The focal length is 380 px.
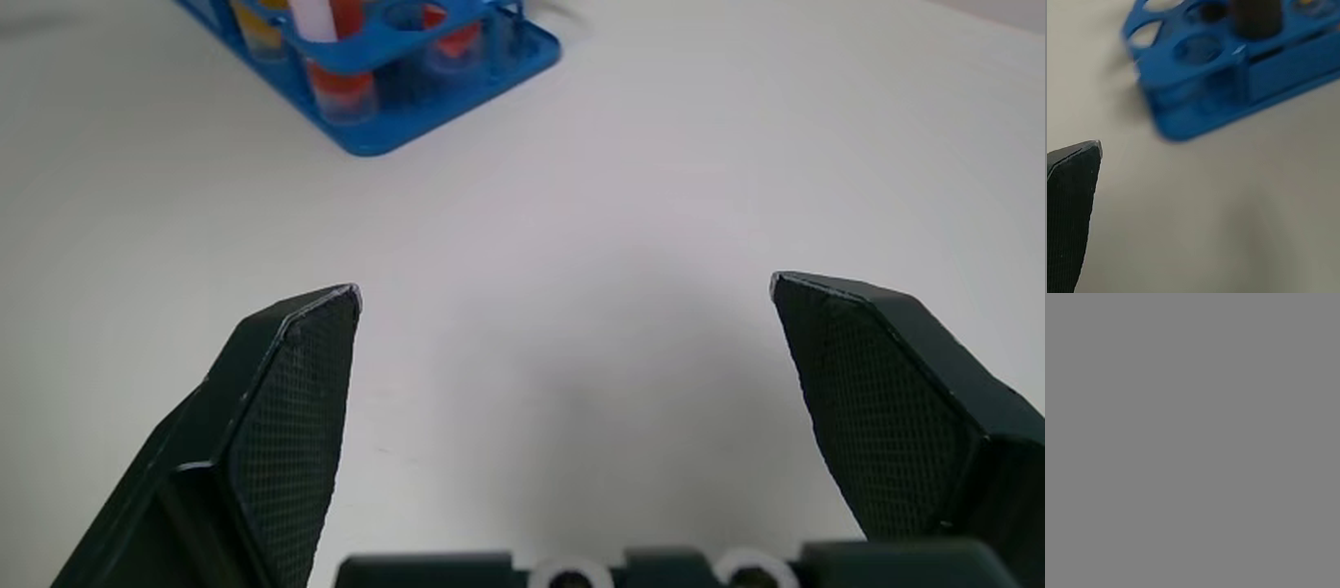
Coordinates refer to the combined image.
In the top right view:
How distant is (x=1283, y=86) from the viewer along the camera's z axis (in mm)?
214

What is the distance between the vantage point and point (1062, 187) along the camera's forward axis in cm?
7.7

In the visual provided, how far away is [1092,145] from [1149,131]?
0.433ft

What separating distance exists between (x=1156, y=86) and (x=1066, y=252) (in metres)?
0.121

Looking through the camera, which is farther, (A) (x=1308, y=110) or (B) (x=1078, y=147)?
(A) (x=1308, y=110)

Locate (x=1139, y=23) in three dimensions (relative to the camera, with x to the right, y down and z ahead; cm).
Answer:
(-3.2, -7.4, 22.6)

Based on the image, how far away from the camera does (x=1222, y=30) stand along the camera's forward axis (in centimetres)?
20.1

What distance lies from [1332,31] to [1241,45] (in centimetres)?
5.2

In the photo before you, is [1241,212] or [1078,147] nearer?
[1078,147]

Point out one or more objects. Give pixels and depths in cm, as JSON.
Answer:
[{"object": "rack", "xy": [1204, 94], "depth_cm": 22.6}]

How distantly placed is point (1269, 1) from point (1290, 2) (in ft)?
0.123

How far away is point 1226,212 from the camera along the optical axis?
0.182 metres

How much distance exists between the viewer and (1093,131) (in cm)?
23.7

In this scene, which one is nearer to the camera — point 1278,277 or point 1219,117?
point 1278,277

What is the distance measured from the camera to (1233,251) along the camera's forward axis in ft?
0.553

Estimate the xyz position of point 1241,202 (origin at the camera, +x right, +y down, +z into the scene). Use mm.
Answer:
(23, 26, 184)

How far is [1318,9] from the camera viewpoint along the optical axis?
201 millimetres

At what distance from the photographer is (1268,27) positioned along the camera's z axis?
187mm
